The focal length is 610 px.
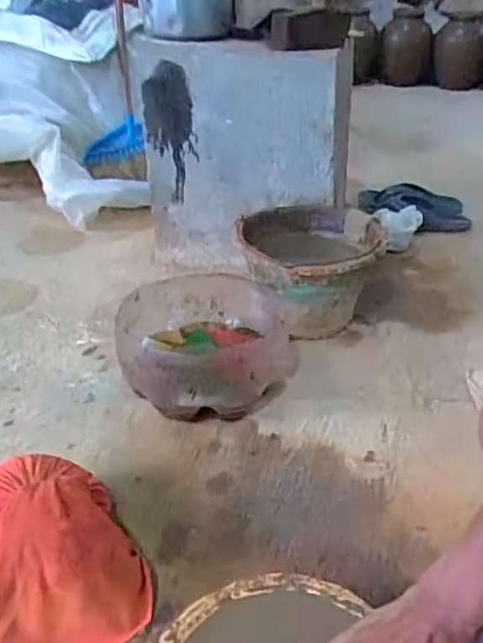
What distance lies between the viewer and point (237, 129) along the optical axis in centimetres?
112.9

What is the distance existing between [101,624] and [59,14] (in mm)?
1627

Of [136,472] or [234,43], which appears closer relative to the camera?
[136,472]

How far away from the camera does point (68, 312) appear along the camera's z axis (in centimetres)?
111.2

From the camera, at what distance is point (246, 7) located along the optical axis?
1.193m

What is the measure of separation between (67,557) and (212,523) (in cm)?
17.6

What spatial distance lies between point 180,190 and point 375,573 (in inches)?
32.05

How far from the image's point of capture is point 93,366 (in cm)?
96.5

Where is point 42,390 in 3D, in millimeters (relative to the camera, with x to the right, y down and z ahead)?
(-298, 104, 917)

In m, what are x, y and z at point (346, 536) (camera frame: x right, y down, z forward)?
(0.120, 0.247, 0.680)

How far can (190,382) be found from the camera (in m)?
0.797

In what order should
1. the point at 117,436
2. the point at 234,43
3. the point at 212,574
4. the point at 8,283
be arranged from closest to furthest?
the point at 212,574, the point at 117,436, the point at 234,43, the point at 8,283

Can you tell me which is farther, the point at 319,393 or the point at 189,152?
the point at 189,152

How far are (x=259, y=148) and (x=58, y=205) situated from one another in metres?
0.497

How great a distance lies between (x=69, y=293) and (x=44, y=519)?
2.126 ft

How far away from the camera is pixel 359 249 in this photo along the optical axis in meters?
1.072

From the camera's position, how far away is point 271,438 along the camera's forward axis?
813 mm

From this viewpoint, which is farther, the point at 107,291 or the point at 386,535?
the point at 107,291

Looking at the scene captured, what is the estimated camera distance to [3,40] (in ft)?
5.502

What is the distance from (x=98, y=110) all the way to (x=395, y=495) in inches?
50.85

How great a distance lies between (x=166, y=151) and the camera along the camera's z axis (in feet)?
3.804

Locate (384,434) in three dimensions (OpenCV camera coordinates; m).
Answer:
(0.194, 0.154, 0.810)

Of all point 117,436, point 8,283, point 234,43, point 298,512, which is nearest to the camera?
point 298,512
